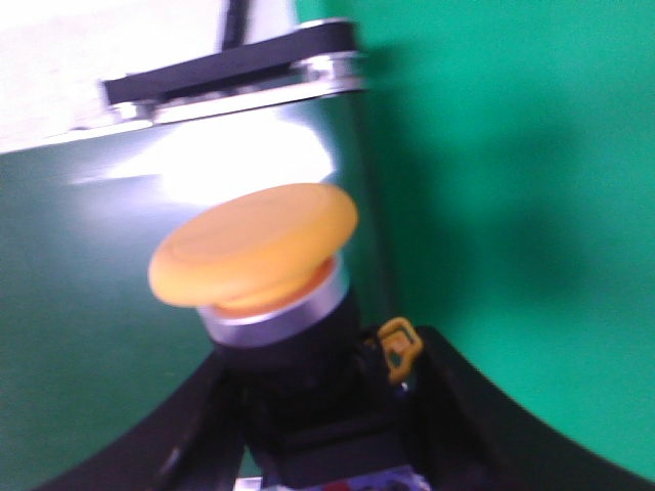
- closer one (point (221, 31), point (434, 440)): point (434, 440)
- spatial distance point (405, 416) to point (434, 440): 1.1 centimeters
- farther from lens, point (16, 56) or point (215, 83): point (16, 56)
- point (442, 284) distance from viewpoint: 26.1 centimeters
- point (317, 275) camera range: 9.2 centimeters
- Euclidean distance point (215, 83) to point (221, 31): 7.2 centimeters
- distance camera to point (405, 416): 8.2 centimeters
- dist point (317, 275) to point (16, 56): 27.1 centimeters
